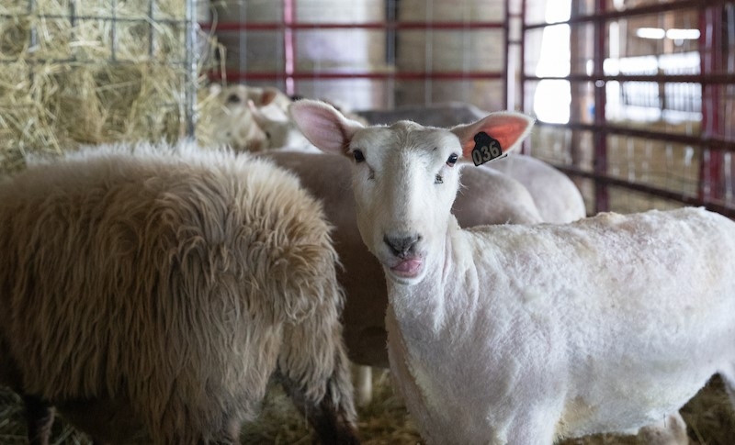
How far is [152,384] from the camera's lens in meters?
2.62

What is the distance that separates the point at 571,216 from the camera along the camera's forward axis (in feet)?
14.3

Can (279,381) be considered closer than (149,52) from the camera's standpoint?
Yes

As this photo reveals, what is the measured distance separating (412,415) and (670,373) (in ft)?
2.79

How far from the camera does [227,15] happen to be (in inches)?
328

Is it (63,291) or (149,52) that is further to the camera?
(149,52)

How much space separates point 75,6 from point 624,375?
11.2ft

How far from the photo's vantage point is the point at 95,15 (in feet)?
14.8

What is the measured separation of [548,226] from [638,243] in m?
0.30

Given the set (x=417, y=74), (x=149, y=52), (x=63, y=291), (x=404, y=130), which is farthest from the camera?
(x=417, y=74)

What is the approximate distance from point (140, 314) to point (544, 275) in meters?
1.30

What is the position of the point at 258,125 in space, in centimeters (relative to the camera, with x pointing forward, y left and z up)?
(588, 78, 70)

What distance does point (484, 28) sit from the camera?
8.16m

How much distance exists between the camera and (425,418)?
8.11ft

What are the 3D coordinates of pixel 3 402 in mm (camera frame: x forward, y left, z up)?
(3756, 1663, -822)

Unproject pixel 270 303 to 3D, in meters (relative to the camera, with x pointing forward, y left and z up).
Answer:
(2.67, 0.31, -0.26)

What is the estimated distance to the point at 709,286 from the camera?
2.69 metres

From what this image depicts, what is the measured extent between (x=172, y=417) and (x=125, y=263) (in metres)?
0.53

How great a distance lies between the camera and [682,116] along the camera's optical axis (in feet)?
30.8

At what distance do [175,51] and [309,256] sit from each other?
7.72ft

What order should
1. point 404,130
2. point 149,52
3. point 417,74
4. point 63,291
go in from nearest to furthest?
point 404,130, point 63,291, point 149,52, point 417,74

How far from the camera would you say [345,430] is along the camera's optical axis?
9.50 ft

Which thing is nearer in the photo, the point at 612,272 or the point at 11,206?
the point at 612,272
